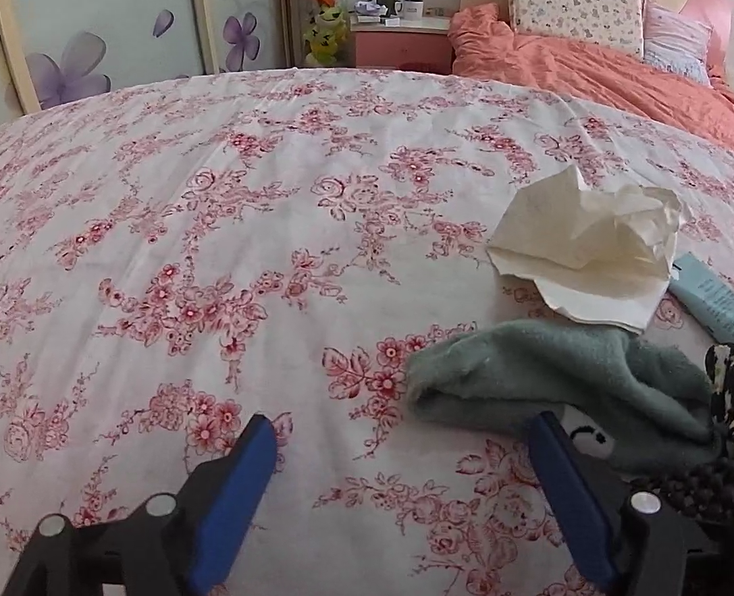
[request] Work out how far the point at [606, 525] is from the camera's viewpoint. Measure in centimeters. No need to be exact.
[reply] 6 cm
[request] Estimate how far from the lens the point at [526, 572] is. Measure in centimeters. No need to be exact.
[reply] 9 cm
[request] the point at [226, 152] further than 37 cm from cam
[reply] Nope
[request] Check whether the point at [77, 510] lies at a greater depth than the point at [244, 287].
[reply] Nope
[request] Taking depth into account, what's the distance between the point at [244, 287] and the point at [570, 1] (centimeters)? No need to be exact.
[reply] 200 cm
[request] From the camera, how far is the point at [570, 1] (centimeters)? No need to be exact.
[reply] 133 cm
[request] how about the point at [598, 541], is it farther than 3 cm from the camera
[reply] Yep
